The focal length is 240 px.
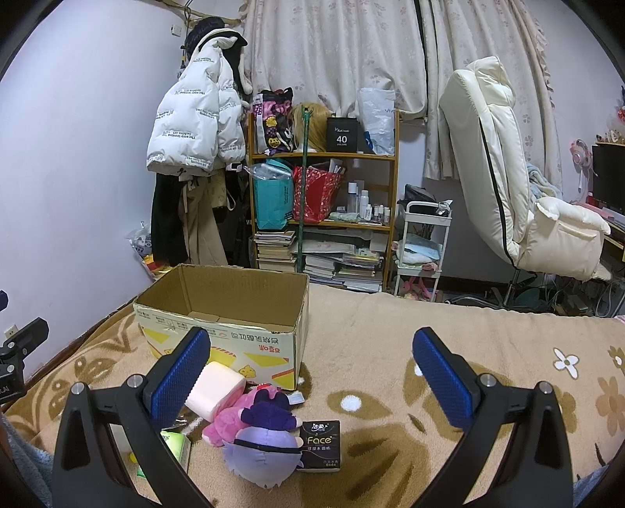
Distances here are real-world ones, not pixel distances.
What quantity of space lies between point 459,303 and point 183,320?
1.311 metres

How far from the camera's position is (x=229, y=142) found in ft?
3.010

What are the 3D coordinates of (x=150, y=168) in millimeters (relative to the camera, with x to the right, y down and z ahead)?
(-607, -344, 717)

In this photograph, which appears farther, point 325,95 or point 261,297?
point 325,95

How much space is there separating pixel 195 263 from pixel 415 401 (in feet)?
3.875

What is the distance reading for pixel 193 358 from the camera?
0.084 m

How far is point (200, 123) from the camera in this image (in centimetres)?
75.2

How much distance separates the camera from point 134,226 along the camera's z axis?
3.374 feet

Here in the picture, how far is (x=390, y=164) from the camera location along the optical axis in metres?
1.151

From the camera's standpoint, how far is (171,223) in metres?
0.989

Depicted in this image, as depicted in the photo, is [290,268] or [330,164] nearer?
[330,164]

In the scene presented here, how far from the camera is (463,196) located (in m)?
1.112

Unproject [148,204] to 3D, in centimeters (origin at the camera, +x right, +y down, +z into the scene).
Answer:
(-89.9, -30.2, 108.8)

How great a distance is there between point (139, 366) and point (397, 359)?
43.1 centimetres

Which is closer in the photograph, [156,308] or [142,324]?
[142,324]

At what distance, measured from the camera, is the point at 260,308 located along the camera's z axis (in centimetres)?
41.4

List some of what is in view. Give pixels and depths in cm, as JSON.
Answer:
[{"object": "purple plush", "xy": [262, 446], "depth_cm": 17.5}]

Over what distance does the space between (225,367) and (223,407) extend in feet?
0.195
